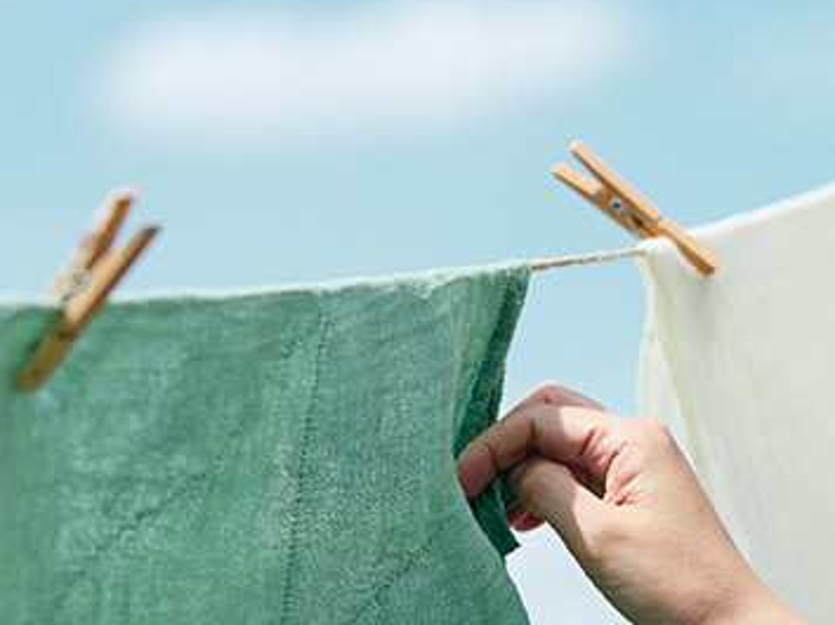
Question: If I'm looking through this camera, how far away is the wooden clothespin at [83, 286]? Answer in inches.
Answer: About 31.6 inches

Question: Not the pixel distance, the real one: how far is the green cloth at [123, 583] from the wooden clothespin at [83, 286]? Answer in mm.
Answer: About 114 millimetres

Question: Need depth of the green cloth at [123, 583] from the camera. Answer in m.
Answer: About 0.871 metres

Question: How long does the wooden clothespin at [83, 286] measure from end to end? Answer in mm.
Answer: About 68 millimetres

